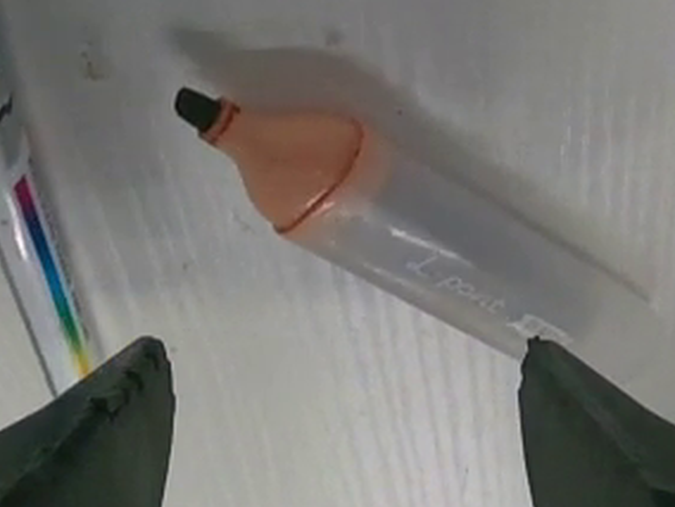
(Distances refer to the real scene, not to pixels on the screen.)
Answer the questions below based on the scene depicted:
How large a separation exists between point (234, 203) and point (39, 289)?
0.037 metres

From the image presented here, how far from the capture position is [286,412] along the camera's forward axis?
0.205 meters

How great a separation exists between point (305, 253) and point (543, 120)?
0.161 ft

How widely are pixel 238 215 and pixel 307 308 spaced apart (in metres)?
0.028

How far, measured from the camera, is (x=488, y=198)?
158 millimetres

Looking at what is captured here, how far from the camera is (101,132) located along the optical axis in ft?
0.484

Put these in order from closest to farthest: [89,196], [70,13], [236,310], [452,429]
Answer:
1. [70,13]
2. [89,196]
3. [236,310]
4. [452,429]

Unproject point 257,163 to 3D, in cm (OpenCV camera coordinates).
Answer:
(-1.2, -1.4, 14.0)

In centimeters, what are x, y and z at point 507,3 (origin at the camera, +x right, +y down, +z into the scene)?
(2.5, -3.6, 13.4)

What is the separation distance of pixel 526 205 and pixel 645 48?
3.5 centimetres

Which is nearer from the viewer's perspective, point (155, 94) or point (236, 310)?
point (155, 94)

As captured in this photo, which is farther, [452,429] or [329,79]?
[452,429]

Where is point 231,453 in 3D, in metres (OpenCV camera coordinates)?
(-0.024, 0.046, 0.215)

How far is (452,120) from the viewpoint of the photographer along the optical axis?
0.149 m

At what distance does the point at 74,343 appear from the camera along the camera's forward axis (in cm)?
17.3

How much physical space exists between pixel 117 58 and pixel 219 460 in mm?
111

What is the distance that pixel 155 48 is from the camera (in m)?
0.137

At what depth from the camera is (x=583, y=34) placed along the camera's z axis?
13.8cm

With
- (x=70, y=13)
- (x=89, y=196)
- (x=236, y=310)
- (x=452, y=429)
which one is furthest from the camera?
(x=452, y=429)

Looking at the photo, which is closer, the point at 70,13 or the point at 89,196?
the point at 70,13

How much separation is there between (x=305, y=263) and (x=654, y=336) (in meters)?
0.075

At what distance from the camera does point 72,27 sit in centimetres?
13.4

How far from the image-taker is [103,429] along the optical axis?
0.103 meters
